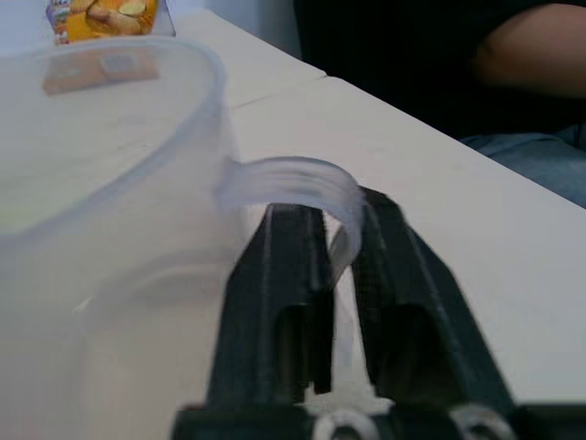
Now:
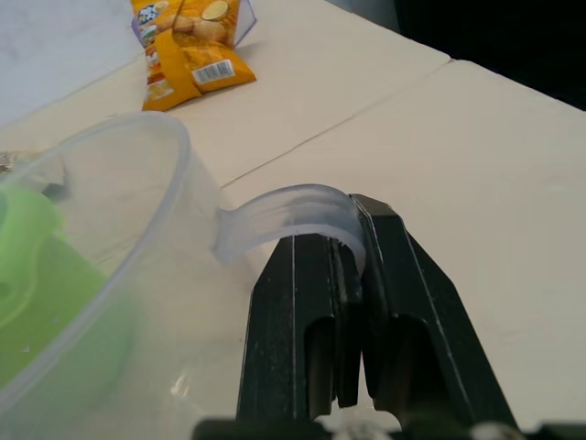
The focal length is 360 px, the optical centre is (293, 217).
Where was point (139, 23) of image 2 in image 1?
[53, 4]
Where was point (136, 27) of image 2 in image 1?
[50, 9]
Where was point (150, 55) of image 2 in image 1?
[60, 33]
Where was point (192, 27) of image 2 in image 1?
[107, 16]
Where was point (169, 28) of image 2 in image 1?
[83, 12]
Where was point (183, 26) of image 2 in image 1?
[98, 13]
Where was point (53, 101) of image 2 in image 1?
out of view
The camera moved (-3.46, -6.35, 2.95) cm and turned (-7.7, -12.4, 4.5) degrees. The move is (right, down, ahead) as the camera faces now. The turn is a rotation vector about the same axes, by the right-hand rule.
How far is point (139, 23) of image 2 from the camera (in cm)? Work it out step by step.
In image 1: (53, 4)
Lens distortion: small
Without the rotation = (53, 4) rotated by (7.7, 12.4, -4.5) degrees = (122, -20)
Shift in y = -20 - 23 = -43 px
Pixels from centre = -20 - 217 = -237 px
Depth = (focal length × move down - pixels from centre × move ahead) / shift = (360 × (-6.35) - (-237) × 2.95) / (-43) = (-2286 - (-699.15)) / (-43) = -1586.85 / (-43) = 36.9 cm
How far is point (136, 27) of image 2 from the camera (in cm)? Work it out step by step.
In image 1: (50, 9)
Lens distortion: small
Without the rotation = (50, 9) rotated by (7.7, 12.4, -4.5) degrees = (120, -14)
Shift in y = -14 - 27 = -41 px
Pixels from centre = -14 - 217 = -231 px
Depth = (focal length × move down - pixels from centre × move ahead) / shift = (360 × (-6.35) - (-231) × 2.95) / (-41) = (-2286 - (-681.45)) / (-41) = -1604.55 / (-41) = 39.1 cm
